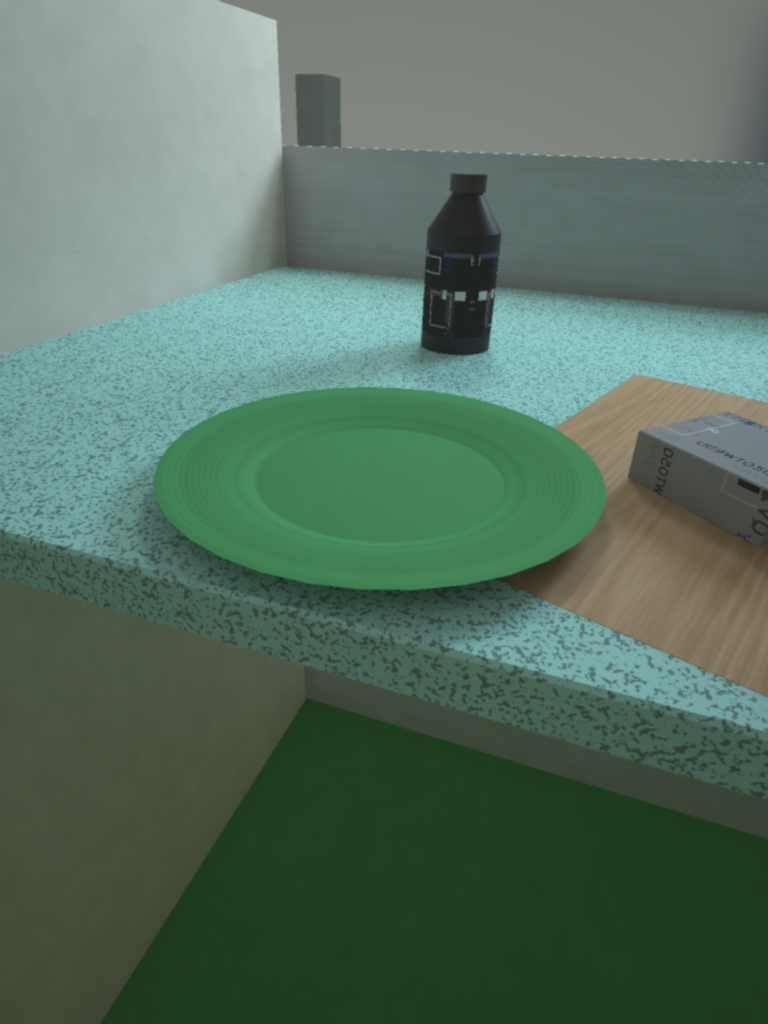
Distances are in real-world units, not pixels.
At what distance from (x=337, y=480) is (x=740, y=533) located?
201 millimetres

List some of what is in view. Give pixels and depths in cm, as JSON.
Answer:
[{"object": "bottle", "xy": [461, 271], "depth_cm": 53.4}]

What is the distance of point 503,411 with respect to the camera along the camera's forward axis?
0.41m

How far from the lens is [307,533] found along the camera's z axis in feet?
0.96

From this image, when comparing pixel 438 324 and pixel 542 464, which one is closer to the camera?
pixel 542 464

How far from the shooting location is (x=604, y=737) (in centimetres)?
23.1

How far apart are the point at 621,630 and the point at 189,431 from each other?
0.25 metres

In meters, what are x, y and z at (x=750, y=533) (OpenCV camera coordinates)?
(0.174, 0.010, 0.307)

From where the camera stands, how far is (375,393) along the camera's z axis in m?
0.44

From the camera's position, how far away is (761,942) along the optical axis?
987mm

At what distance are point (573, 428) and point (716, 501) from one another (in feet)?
0.41

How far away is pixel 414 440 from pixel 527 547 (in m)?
0.14

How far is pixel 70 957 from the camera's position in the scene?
2.563 feet

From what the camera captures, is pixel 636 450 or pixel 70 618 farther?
pixel 70 618

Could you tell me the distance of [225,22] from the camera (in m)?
0.71

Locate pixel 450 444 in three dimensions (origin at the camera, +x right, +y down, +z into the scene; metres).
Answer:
(0.040, -0.041, 0.390)

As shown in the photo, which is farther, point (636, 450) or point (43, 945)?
point (43, 945)

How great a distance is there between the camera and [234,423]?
0.39 m
